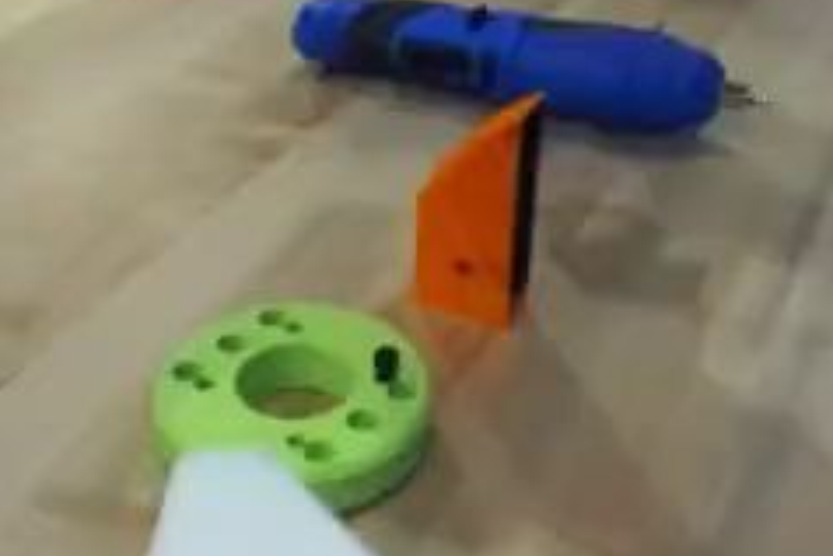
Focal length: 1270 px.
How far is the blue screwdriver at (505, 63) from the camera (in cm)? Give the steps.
Real span ~ 22.5 cm
Opposite edges: (297, 36), (755, 96)
Apparent span = sqrt((755 - 297)**2 + (96 - 36)**2) = 462 px
Depth = focal length * real span / apparent span = 1270 * 22.5 / 462 = 61.9 cm
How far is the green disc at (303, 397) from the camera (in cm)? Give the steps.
Real span ~ 8.8 cm
Opposite edges: (168, 356), (426, 436)
Apparent span = sqrt((426 - 168)**2 + (436 - 356)**2) = 270 px
Depth = focal length * real span / apparent span = 1270 * 8.8 / 270 = 41.4 cm
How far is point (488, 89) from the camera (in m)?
0.589
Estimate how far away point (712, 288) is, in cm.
49.6
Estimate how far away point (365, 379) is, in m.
0.406
